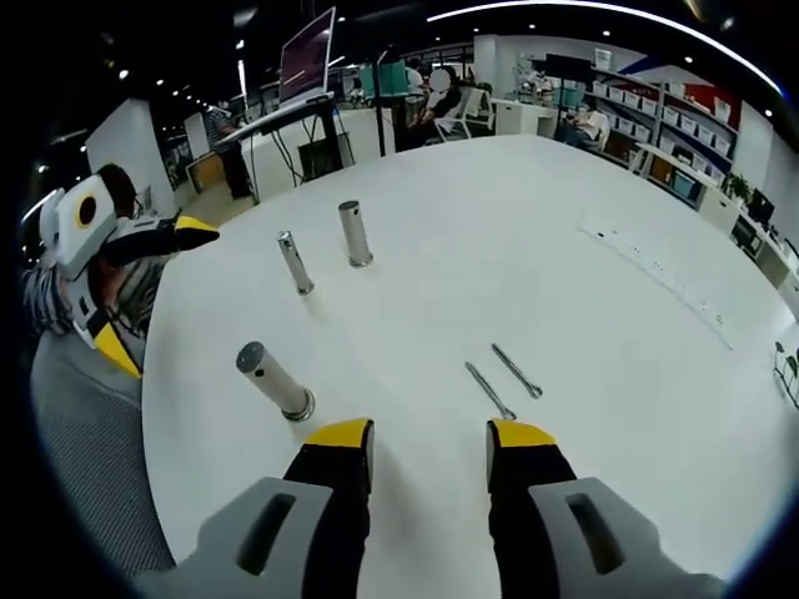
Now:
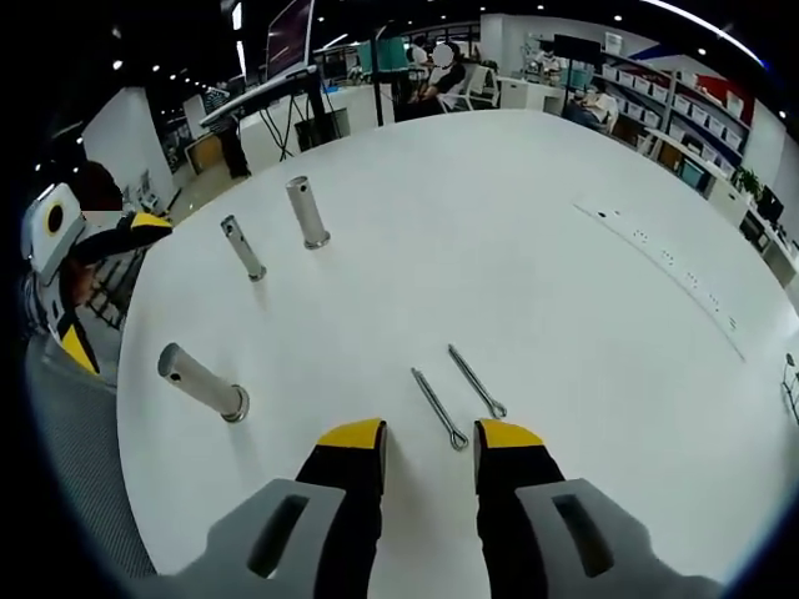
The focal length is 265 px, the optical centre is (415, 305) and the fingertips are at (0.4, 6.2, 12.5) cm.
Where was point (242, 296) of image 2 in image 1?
[292, 308]
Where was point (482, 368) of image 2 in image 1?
[522, 361]
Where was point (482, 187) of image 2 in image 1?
[496, 213]
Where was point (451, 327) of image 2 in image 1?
[491, 330]
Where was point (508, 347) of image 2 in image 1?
[538, 344]
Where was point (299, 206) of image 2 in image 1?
[348, 228]
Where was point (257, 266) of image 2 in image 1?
[307, 281]
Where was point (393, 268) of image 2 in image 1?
[434, 284]
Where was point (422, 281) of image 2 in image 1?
[460, 294]
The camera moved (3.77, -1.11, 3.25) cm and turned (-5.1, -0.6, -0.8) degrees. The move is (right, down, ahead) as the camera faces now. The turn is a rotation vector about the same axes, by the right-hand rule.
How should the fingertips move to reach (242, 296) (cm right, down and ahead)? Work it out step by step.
Same point in image 1: (292, 308)
Lens distortion: too large to triangulate
Depth ~ 19.5 cm
Right of the camera ~ -15.0 cm
Down from the camera ~ -0.8 cm
Offset = (right, down, depth) - fingertips = (-15.0, -0.8, 19.5) - (0.4, 6.2, 12.5) = (-15.4, -7.0, 7.0) cm
Between the fingers? no
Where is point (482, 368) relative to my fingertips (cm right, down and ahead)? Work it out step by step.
Same point in image 1: (522, 361)
Lens distortion: too large to triangulate
Depth ~ 14.6 cm
Right of the camera ~ 3.9 cm
Down from the camera ~ 3.7 cm
Offset = (right, down, depth) - fingertips = (3.9, 3.7, 14.6) - (0.4, 6.2, 12.5) = (3.5, -2.5, 2.1) cm
Between the fingers? no
